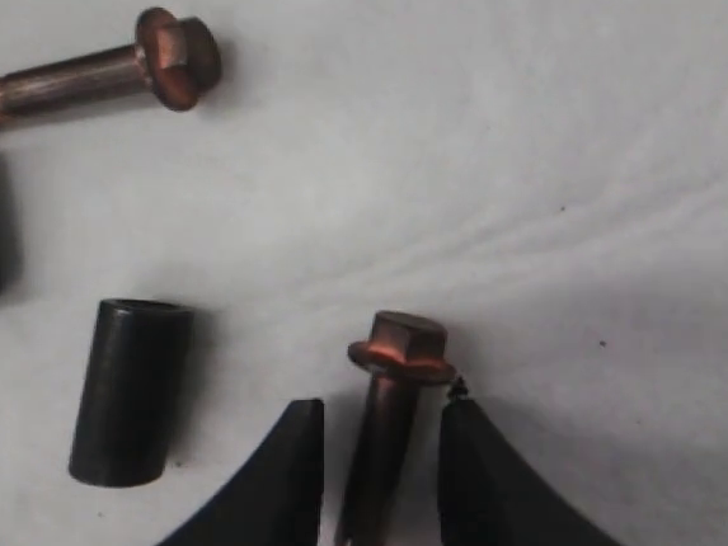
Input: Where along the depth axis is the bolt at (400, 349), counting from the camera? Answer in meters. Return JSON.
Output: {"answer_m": 0.110}
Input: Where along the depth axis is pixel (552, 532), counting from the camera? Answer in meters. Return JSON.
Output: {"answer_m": 0.075}
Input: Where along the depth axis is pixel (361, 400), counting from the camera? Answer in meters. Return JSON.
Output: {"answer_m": 0.129}
